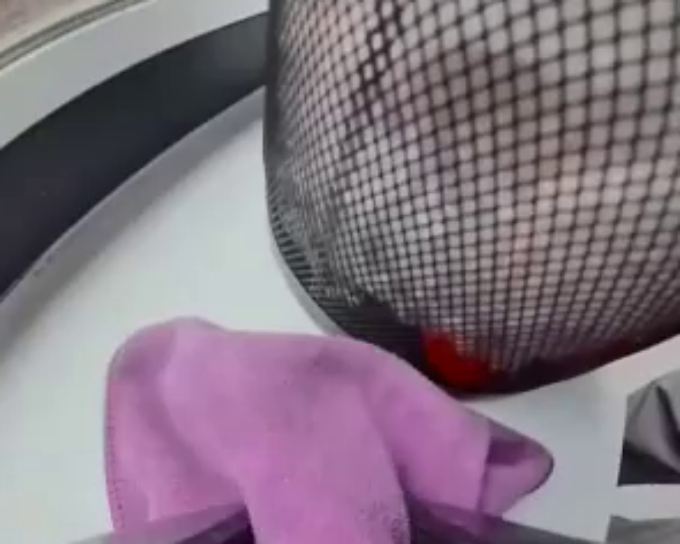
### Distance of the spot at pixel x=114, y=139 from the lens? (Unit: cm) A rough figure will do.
12cm.

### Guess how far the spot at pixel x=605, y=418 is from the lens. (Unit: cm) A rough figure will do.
15cm.

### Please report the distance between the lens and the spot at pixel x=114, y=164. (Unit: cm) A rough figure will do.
13cm.

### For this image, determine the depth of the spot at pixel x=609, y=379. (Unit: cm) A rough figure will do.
17cm.

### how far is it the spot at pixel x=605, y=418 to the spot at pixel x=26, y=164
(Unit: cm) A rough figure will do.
28cm.

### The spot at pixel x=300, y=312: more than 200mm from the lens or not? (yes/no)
No.

